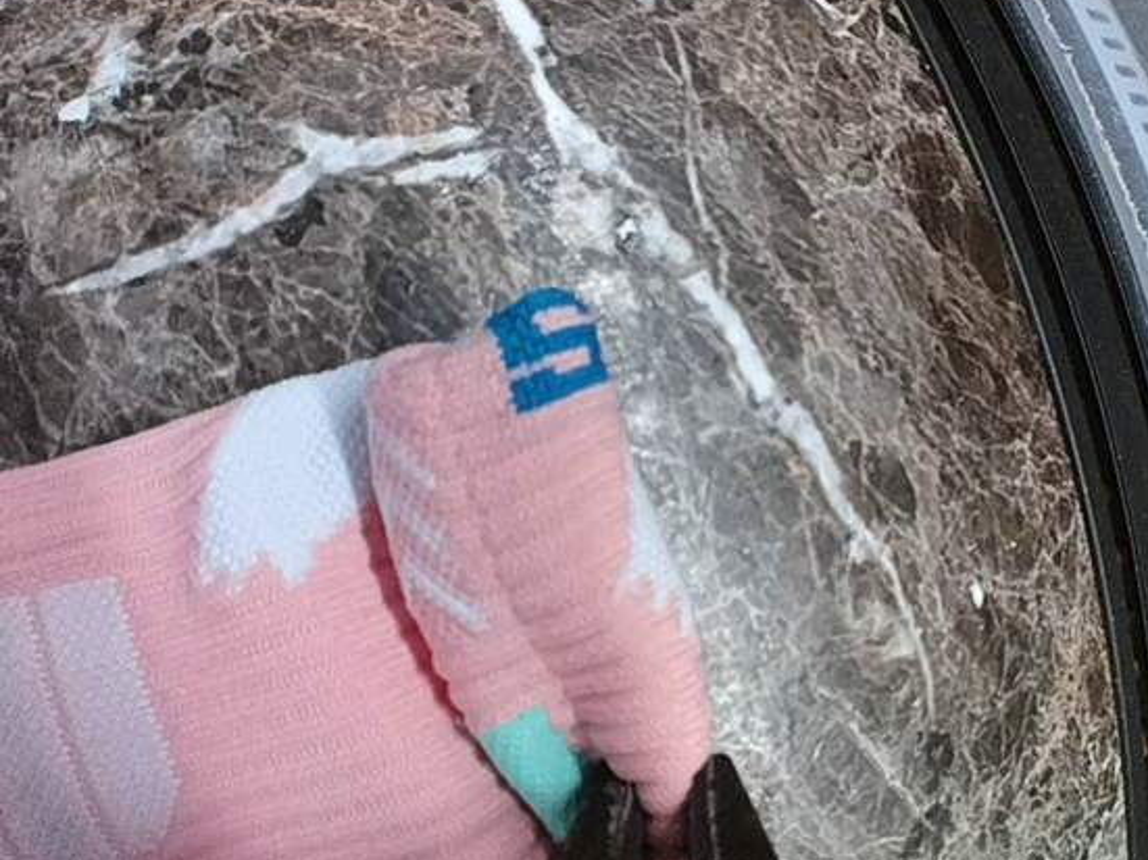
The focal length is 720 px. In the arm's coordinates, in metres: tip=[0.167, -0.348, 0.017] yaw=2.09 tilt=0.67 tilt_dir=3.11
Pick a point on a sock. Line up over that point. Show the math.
Sock: pixel (544, 592)
Where the gripper would land: (666, 786)
Error right in the picture ≈ -0.020 m
Error up in the picture ≈ 0.031 m
Picture right, in the arm's axes = (cos(yaw), sin(yaw)) = (cos(2.09), sin(2.09)) = (-0.496, 0.868)
Picture up, in the arm's axes = (-sin(yaw), cos(yaw)) = (-0.868, -0.496)
Move = error right × picture right + error up × picture up = -0.020 × (-0.496, 0.868) + 0.031 × (-0.868, -0.496) = (-0.017, -0.033) m
Goal = tip + move = (0.167, -0.348) + (-0.017, -0.033) = (0.150, -0.381) m
Distance to move = √((-0.017)² + (-0.033)²) = 0.037 m
Lined up to begin with (within 0.02 m)? 0.037 ≥ 0.02, so no
